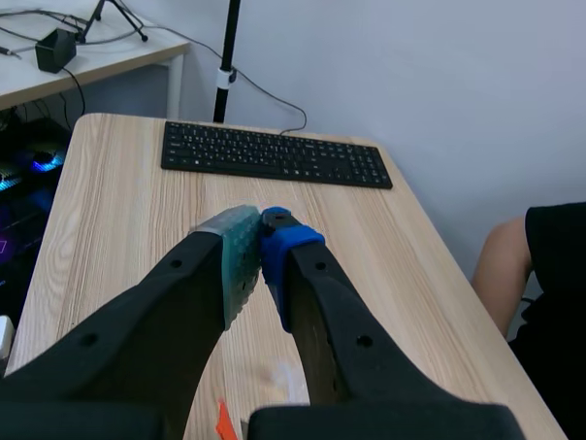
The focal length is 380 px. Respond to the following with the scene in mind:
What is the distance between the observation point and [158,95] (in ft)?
3.589

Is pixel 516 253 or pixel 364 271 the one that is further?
pixel 516 253

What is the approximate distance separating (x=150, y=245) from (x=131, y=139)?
0.768 ft

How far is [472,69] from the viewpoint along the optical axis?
686 mm

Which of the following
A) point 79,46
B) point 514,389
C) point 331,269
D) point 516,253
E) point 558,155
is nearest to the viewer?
point 331,269

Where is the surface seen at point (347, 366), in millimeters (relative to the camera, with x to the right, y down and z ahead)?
(9, 24, 62)

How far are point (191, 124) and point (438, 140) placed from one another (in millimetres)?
494

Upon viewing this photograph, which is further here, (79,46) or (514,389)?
(79,46)

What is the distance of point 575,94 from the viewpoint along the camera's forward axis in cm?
63.3

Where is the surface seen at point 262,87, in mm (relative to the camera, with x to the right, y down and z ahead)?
(-74, -319, 913)

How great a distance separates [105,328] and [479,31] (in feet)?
2.525

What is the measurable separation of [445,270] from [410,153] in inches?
12.33

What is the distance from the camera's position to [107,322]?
6.8 centimetres

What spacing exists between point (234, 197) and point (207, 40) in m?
0.563

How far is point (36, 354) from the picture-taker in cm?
37.1

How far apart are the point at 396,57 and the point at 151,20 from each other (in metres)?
0.668

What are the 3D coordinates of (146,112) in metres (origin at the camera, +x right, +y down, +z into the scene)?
(-0.440, -0.325, 1.138)

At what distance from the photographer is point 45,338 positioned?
1.255 feet

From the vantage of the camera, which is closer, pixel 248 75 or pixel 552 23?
pixel 552 23

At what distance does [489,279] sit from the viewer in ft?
2.179

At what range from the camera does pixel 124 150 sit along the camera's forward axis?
2.000 ft

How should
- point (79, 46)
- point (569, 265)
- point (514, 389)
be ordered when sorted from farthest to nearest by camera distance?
point (79, 46)
point (569, 265)
point (514, 389)

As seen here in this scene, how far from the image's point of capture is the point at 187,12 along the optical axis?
36.58 inches
